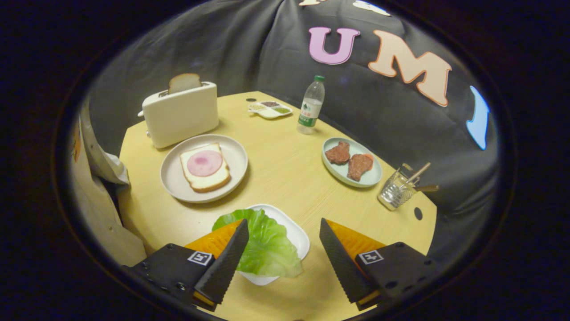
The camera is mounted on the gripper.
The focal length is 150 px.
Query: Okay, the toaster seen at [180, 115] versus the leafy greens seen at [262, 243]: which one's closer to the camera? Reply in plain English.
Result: Of the toaster seen at [180, 115] and the leafy greens seen at [262, 243], the lower depth value goes to the leafy greens.
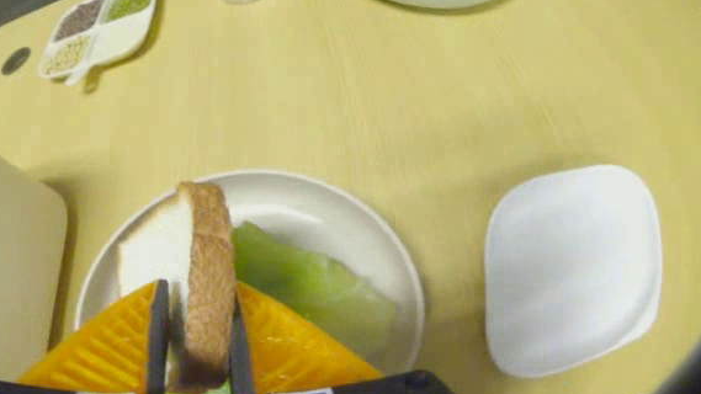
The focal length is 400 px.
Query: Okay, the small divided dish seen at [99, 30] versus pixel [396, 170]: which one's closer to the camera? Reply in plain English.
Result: Of the small divided dish seen at [99, 30] and pixel [396, 170], the lower depth value goes to pixel [396, 170].
